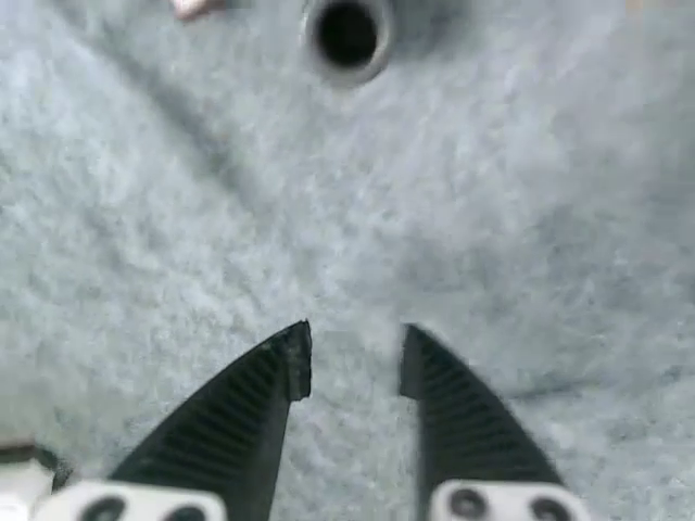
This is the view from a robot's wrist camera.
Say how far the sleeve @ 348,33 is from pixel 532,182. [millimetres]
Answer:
64
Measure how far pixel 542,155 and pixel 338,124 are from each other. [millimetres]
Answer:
57
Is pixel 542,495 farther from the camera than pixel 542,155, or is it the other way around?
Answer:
pixel 542,155
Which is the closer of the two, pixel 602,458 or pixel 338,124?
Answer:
pixel 338,124
